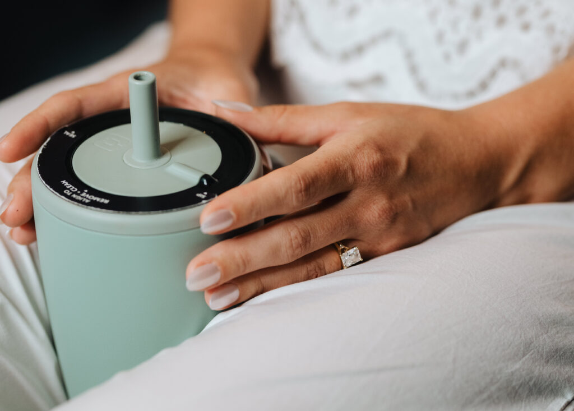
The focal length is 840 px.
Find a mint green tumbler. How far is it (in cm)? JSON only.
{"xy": [128, 227], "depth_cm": 32.8}
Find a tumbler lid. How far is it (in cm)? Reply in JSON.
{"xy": [146, 156], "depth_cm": 35.9}
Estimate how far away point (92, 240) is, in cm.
33.3
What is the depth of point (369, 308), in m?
0.336
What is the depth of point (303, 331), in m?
0.326
